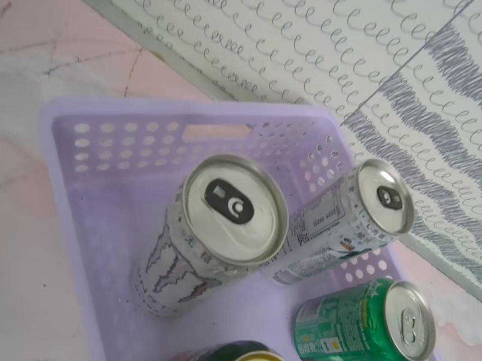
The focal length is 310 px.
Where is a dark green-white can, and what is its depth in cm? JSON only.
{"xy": [364, 328], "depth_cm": 22.2}
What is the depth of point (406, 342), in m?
0.218
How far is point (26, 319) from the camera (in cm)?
20.6
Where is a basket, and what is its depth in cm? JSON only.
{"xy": [123, 147], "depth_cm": 23.5}
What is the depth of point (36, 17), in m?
0.283
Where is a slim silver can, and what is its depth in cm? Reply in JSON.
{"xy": [361, 212], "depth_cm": 20.0}
